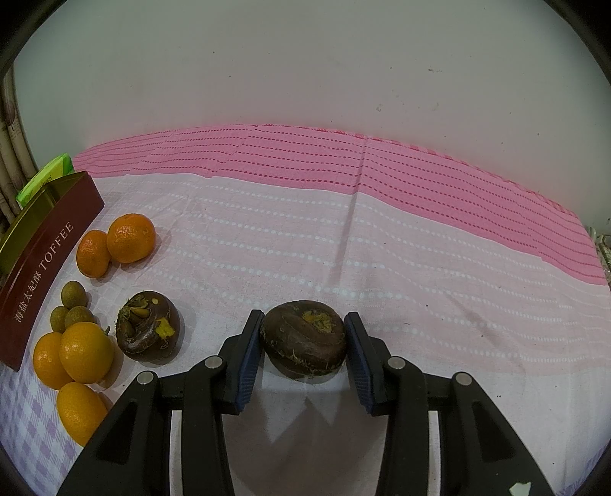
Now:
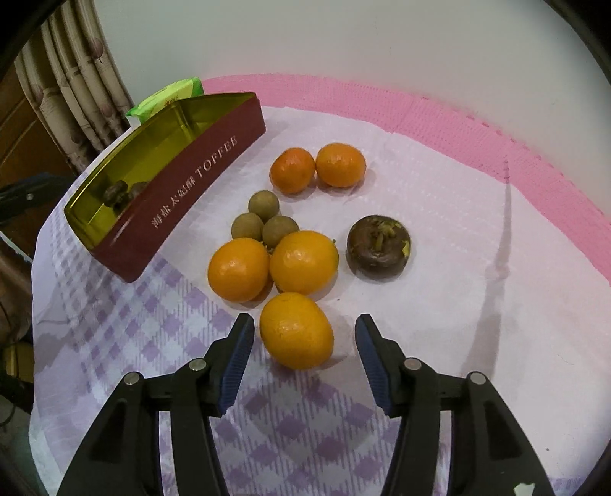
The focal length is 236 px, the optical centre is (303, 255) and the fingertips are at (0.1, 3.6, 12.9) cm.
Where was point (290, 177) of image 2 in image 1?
[84, 264]
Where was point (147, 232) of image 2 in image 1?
[17, 327]
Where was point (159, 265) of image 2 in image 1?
[27, 356]
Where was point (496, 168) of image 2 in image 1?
[340, 179]
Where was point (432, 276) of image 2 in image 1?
[211, 350]
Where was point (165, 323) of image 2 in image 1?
[34, 407]
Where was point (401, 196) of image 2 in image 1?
[194, 255]
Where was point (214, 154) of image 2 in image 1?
[53, 245]
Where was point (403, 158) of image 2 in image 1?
[210, 205]
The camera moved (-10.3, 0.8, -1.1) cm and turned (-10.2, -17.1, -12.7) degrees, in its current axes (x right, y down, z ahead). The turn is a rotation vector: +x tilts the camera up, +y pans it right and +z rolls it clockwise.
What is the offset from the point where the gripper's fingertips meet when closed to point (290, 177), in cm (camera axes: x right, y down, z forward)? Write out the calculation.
Match in image 1: (84, 264)
Lens distortion: too large to triangulate
Estimated depth ≈ 16.6 cm
Right of the camera ≈ -1.0 cm
Down from the camera ≈ -5.7 cm
From the fingertips = (right, down, depth) - fingertips = (-1.0, -5.7, 16.6) - (0.1, 3.6, 12.9) = (-1.1, -9.3, 3.7) cm
Between the fingers? no
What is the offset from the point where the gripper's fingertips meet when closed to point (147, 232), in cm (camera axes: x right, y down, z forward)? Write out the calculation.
Match in image 1: (17, 327)
Lens distortion: too large to triangulate
Estimated depth ≈ 15.8 cm
Right of the camera ≈ -12.5 cm
Down from the camera ≈ -1.8 cm
From the fingertips = (right, down, depth) - fingertips = (-12.5, -1.8, 15.8) - (0.1, 3.6, 12.9) = (-12.6, -5.4, 2.9) cm
Between the fingers? no
